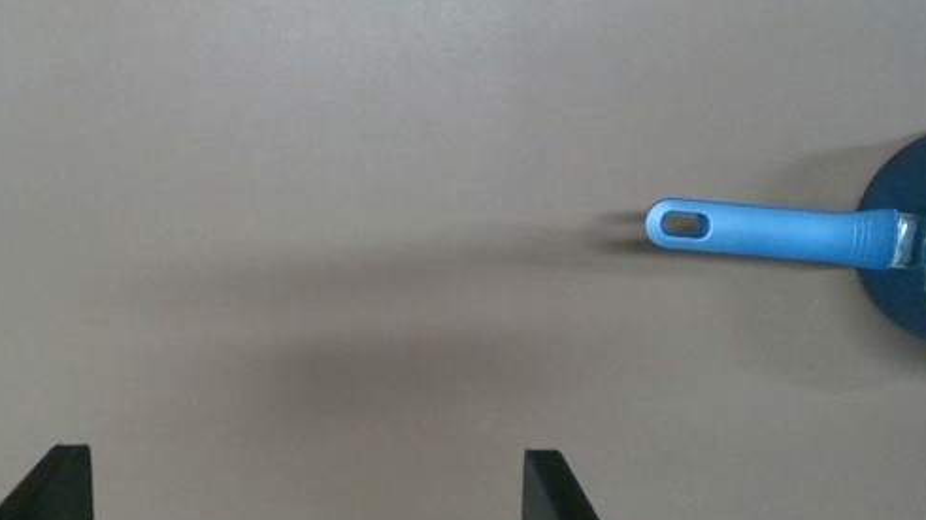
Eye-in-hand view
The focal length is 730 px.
Query: If this photo were rotated 90 degrees clockwise, would the handle end up nearer the bottom or top?
Result: bottom
Query: Which vertical rule-of-thirds line is the handle farther from: right or left?
Result: left
